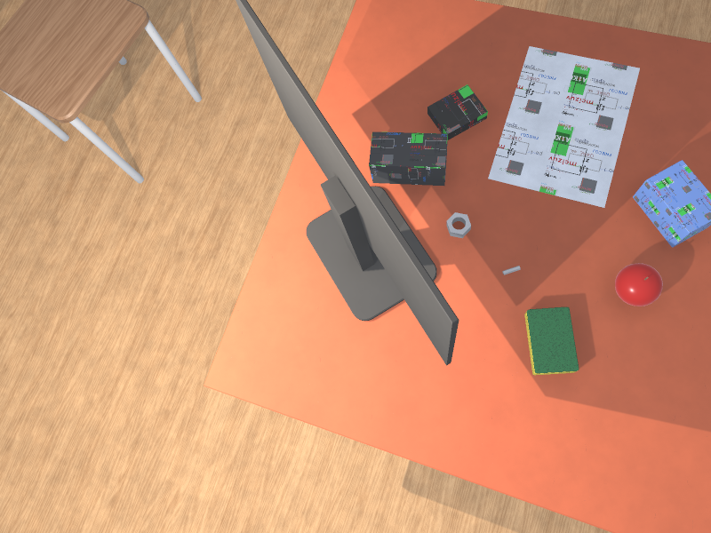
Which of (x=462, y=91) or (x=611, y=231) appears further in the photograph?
(x=462, y=91)

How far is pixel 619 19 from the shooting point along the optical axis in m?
2.09

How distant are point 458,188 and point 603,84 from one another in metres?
0.34

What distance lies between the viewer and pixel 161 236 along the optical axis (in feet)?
6.82

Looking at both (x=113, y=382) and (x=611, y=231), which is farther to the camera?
(x=113, y=382)

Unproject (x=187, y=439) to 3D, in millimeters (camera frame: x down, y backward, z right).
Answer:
(548, -1856, -534)

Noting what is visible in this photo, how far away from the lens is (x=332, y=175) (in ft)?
2.86

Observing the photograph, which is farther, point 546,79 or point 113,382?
point 113,382

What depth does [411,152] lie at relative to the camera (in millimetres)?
1036

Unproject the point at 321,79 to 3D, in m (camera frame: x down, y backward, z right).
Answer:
(-0.697, -2.182, -0.128)

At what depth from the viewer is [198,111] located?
221.1 centimetres

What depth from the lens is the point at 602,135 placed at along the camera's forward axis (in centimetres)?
107.9

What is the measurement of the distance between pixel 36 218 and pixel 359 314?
1.66m

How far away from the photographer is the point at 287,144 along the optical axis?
2120mm

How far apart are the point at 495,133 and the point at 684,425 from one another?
0.59 meters

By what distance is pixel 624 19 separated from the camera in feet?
6.86

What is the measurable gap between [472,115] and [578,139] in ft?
0.65

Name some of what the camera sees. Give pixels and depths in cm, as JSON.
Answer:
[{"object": "nut", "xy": [461, 218], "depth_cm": 105.3}, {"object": "monitor", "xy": [358, 218], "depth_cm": 83.9}, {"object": "sponge", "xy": [551, 341], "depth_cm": 95.4}]
